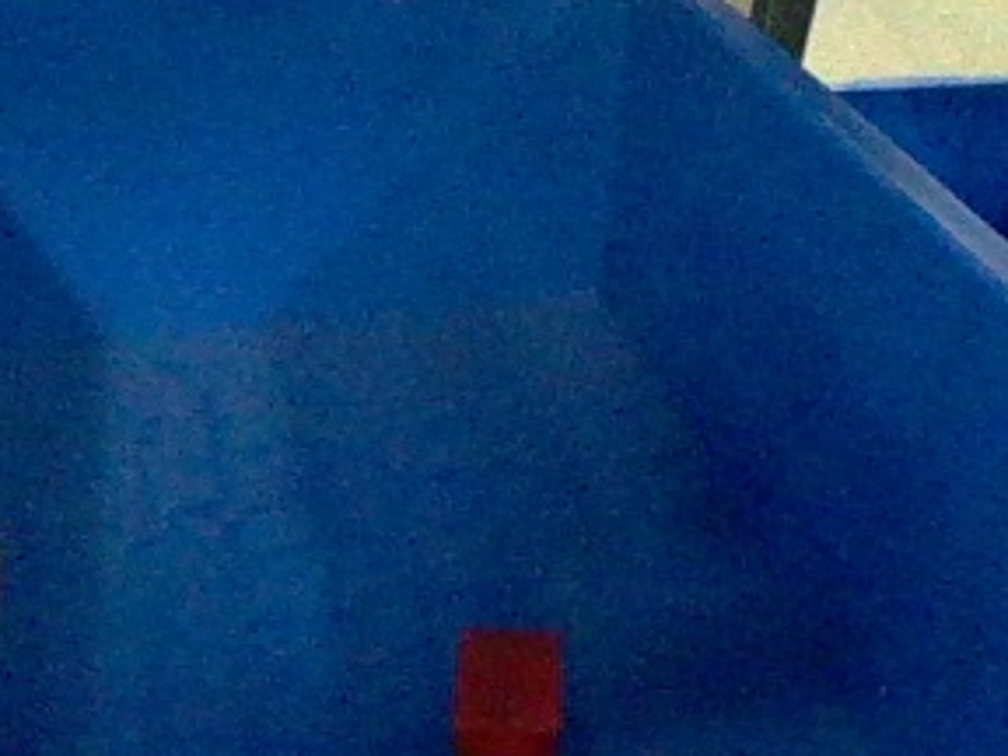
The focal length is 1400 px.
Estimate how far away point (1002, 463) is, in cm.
36.1
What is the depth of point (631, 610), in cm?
49.2
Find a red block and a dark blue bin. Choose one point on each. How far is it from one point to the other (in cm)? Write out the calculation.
Red block: at (509, 726), depth ≈ 39.5 cm
Dark blue bin: at (351, 313), depth ≈ 65.5 cm
Difference in the image plane ≈ 11.7 cm
Depth difference = 65.5 - 39.5 = 26.0 cm
Distance = sqrt(difference in the image plane^2 + depth difference^2) = sqrt(11.7^2 + 26.0^2) = 28.5 cm
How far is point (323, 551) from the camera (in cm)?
52.0
